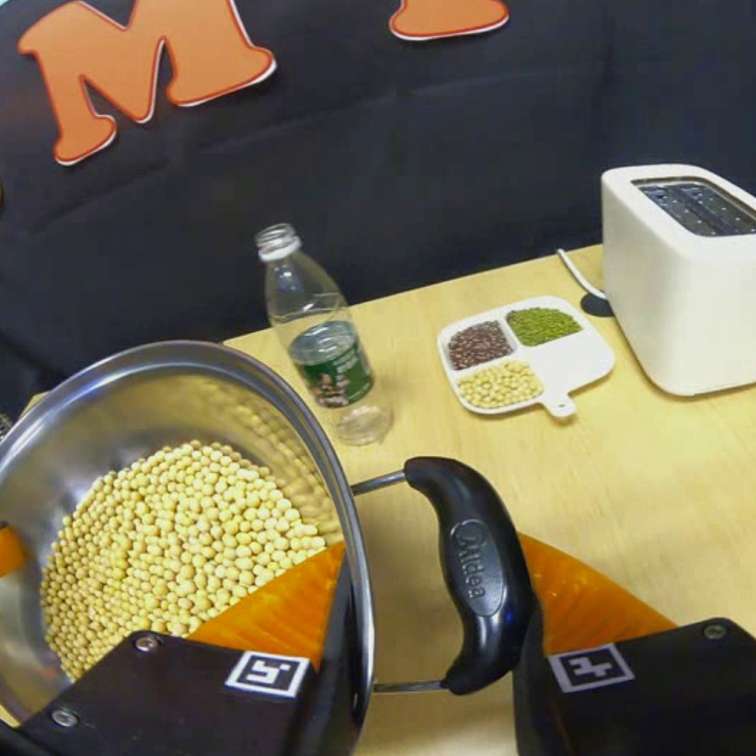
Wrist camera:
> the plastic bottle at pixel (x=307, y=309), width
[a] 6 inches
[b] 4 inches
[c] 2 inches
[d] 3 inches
c
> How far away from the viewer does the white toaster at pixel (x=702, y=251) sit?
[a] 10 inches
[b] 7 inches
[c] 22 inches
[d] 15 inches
a
